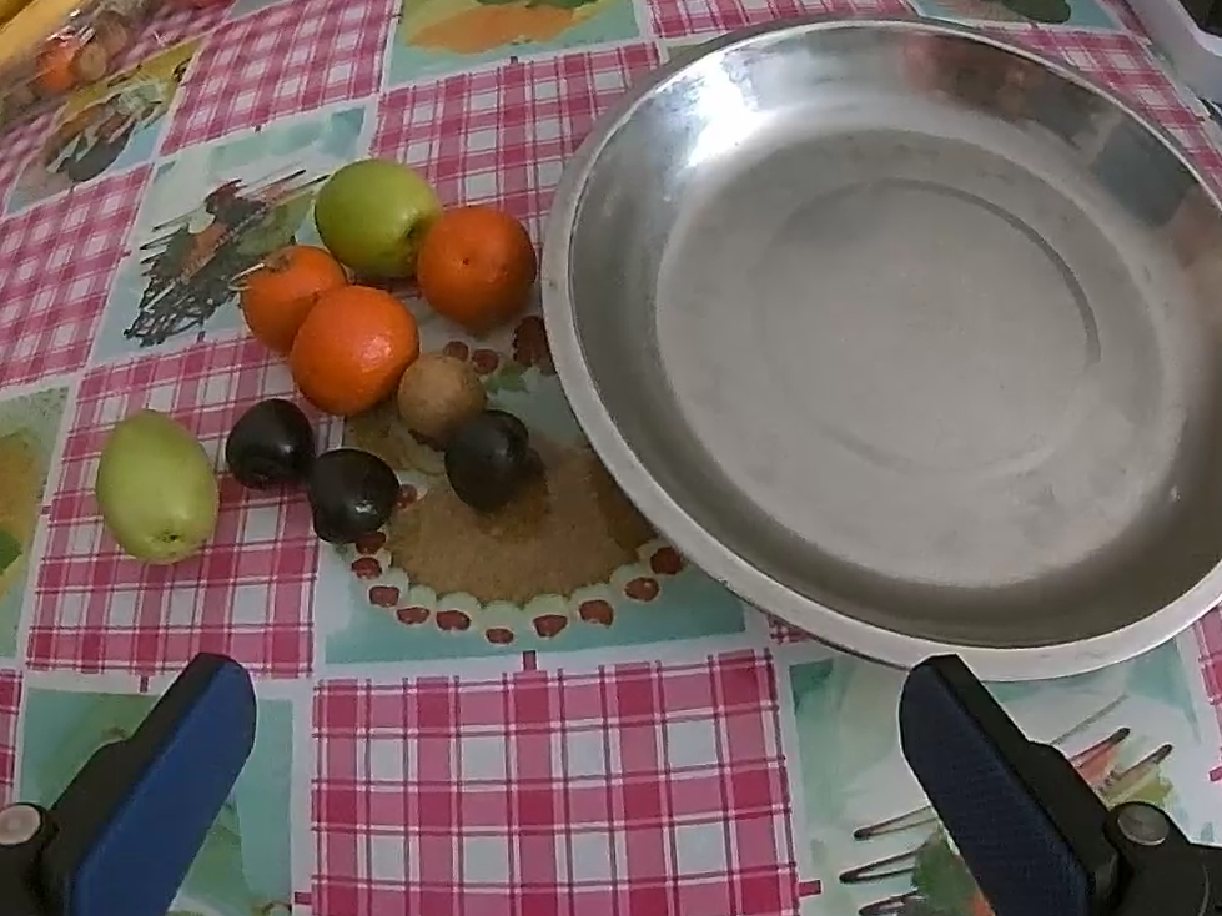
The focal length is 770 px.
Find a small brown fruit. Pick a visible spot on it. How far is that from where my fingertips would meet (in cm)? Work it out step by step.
Where the fingertips would meet: pixel (578, 654), depth ≈ 12.9 cm
Small brown fruit: pixel (441, 397), depth ≈ 20.6 cm
Ahead = object depth − fingertip depth = 20.6 − 12.9 = 7.7 cm
Right of the fingertips ≈ -3.7 cm
Down from the fingertips ≈ -4.9 cm
Total distance = √(ahead² + right² + down²) = √(7.7² + (-3.7)² + (-4.9)²) = 9.8 cm
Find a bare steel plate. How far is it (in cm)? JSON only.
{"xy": [889, 332], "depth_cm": 21.9}
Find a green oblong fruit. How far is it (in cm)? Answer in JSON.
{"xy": [154, 486], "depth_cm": 19.8}
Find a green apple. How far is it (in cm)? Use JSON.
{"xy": [375, 217], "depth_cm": 23.1}
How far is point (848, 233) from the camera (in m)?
0.24
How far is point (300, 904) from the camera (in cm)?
16.8
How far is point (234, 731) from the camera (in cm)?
9.8
